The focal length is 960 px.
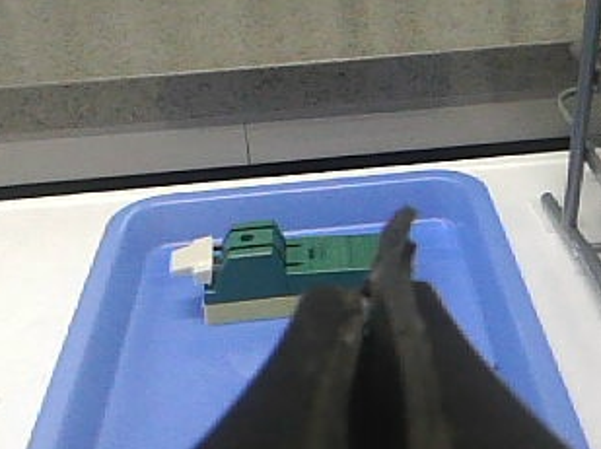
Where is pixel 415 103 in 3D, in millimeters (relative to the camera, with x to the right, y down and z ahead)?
(87, -91, 716)

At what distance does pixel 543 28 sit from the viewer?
2.342 feet

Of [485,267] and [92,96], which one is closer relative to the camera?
[485,267]

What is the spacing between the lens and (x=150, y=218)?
25.89 inches

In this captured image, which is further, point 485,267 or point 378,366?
point 485,267

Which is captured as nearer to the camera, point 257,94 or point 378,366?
point 378,366

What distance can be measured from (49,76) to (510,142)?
352 mm

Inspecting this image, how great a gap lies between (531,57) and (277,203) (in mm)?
218

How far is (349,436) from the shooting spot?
89 mm

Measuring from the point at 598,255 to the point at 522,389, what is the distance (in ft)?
0.448

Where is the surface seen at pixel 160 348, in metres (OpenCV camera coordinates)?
(-0.080, 0.070, 0.568)

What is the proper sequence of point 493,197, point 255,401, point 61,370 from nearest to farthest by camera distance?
point 255,401 < point 61,370 < point 493,197

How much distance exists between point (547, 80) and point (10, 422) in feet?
1.415

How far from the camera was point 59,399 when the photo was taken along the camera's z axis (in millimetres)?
500

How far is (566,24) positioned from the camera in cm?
71.7

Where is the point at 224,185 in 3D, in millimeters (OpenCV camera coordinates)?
(-57, -30, 729)

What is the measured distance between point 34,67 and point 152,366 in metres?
0.294

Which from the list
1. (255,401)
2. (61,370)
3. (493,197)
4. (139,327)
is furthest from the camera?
(493,197)

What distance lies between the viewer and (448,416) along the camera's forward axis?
0.268ft

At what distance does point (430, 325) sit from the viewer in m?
0.100

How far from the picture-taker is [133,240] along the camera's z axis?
2.108 ft

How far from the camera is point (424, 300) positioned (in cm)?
10.8

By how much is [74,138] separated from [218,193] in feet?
0.451
